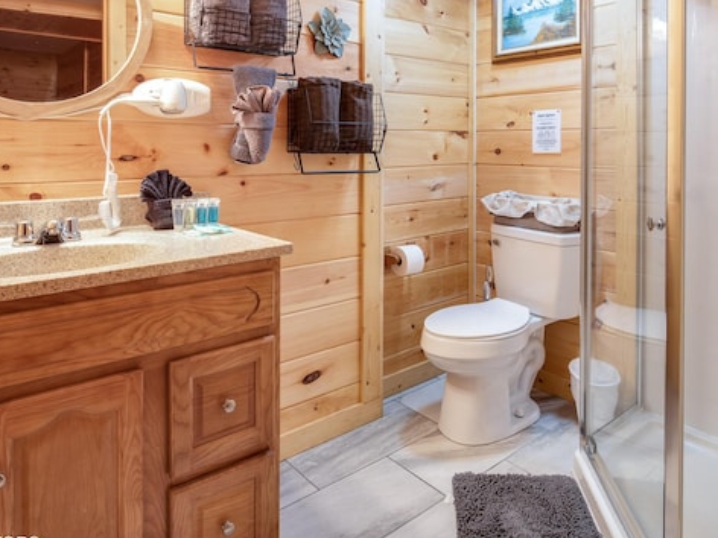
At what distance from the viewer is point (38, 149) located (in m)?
1.47

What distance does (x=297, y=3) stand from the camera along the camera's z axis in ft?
6.02

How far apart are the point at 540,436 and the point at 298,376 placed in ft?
3.30

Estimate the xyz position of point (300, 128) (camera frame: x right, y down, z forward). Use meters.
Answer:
(-0.20, -0.49, 1.86)

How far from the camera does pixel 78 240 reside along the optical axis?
141cm

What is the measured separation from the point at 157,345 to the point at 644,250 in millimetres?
1309

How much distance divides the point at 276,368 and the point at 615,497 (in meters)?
1.07

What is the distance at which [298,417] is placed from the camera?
82.8 inches

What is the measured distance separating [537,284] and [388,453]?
0.90m

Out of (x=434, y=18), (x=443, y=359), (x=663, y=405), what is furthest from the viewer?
(x=434, y=18)

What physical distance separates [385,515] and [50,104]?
1541 millimetres

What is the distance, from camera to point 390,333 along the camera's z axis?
101 inches

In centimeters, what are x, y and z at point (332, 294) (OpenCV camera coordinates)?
(-10, 10, 215)

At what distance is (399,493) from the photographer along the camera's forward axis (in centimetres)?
185

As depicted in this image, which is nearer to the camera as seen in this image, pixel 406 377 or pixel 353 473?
pixel 353 473

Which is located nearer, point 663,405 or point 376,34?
point 663,405

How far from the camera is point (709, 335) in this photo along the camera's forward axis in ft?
5.55

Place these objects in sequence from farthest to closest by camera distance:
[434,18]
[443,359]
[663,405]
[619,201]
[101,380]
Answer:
[434,18], [443,359], [619,201], [663,405], [101,380]

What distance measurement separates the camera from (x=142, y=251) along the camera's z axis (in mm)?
1391

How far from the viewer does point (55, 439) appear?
1.08 m

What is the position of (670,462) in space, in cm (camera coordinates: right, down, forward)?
(71, 44, 120)

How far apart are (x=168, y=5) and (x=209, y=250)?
0.86 meters

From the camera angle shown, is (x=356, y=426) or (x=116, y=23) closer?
(x=116, y=23)
